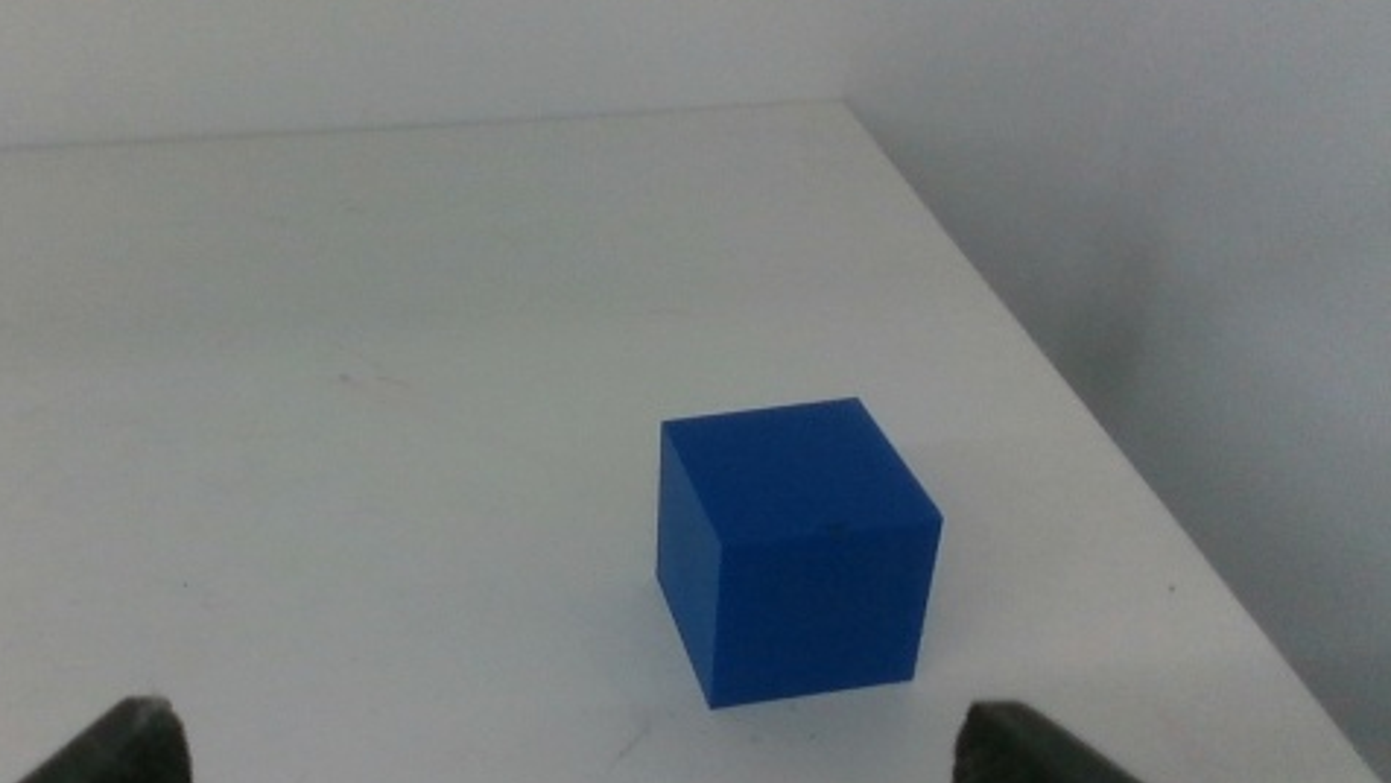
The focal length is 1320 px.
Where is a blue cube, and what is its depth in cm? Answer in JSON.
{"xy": [802, 550], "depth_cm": 28.9}
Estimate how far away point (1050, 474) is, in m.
0.387
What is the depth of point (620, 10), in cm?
60.8
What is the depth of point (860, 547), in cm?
29.1
